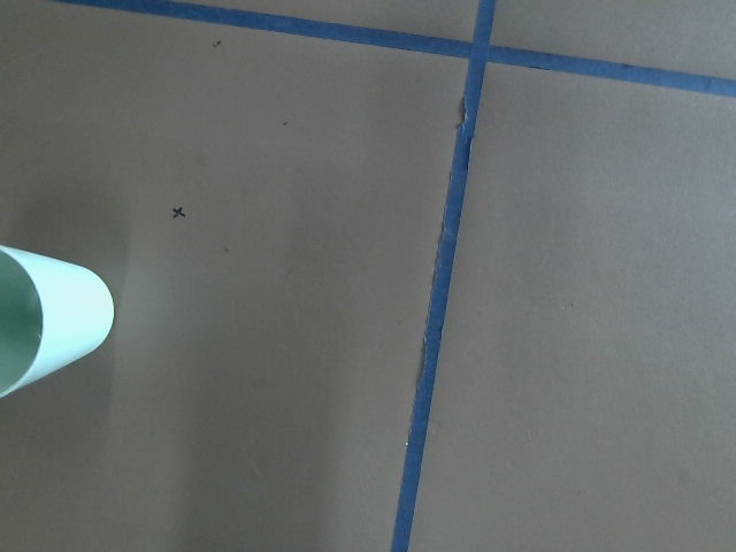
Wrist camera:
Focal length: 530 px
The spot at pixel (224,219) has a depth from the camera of 32.5 centimetres.
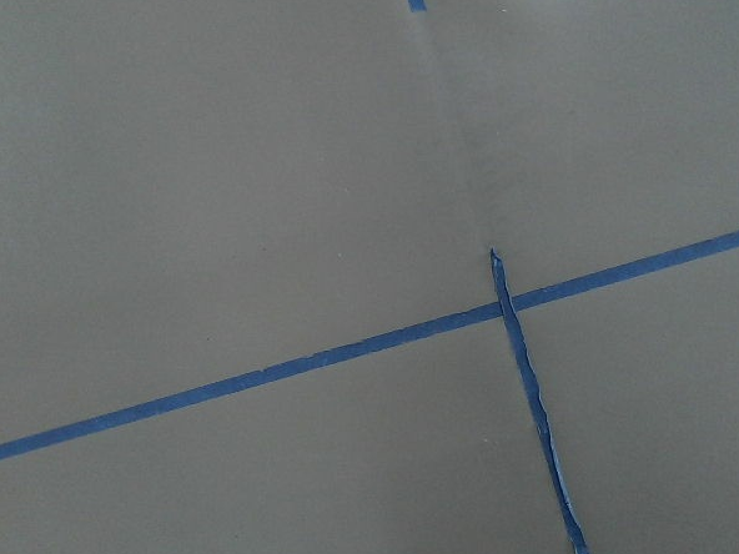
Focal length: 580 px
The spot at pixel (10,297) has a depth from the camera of 40.1 centimetres.
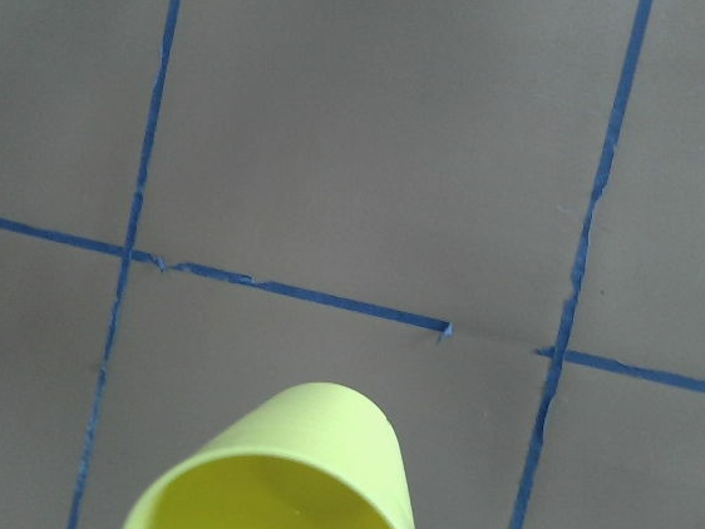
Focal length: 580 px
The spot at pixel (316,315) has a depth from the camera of 51.4 centimetres.
